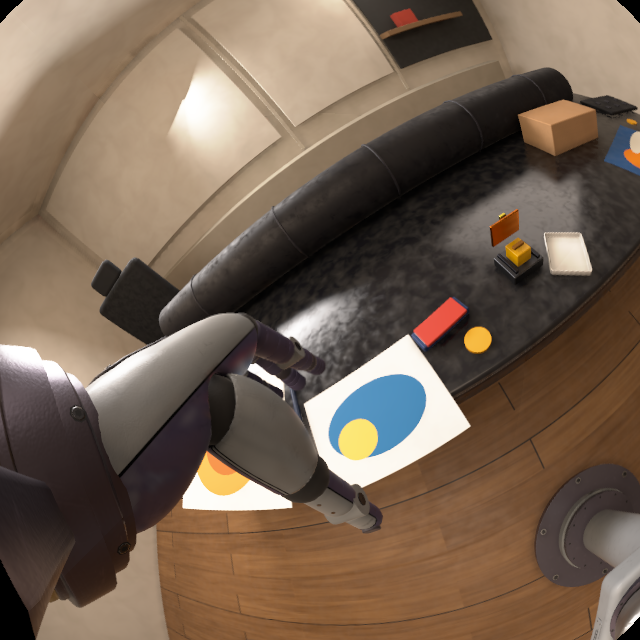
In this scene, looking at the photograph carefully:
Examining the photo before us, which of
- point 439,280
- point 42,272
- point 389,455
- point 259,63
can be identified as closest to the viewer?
point 389,455

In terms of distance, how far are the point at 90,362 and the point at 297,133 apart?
11.189 feet

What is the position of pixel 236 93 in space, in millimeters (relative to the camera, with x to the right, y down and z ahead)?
(-825, -2237, 1826)

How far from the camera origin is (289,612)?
2.662ft

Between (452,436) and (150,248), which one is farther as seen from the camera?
(150,248)

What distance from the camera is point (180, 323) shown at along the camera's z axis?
1129 millimetres

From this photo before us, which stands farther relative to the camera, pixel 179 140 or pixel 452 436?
pixel 179 140

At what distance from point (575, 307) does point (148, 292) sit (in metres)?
2.490

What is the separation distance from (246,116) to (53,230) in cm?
303.3

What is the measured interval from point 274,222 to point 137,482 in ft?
3.287

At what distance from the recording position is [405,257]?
788mm

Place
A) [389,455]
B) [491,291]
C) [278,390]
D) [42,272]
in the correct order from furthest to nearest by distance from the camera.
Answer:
[42,272]
[491,291]
[389,455]
[278,390]

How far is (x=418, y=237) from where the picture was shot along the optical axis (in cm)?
80.1

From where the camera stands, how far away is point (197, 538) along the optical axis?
142.9cm

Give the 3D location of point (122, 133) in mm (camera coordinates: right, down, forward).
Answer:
(-2105, -1988, 1730)

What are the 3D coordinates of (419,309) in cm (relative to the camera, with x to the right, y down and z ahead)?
(26.2, -2.8, 65.8)

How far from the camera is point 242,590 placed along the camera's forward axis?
3.307 ft

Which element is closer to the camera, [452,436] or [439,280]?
[452,436]

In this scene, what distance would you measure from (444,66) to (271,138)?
231.6cm

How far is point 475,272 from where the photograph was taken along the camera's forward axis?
0.608 meters

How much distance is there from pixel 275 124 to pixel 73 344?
3.267 m

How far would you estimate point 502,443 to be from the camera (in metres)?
0.874

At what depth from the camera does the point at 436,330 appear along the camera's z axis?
0.564 meters
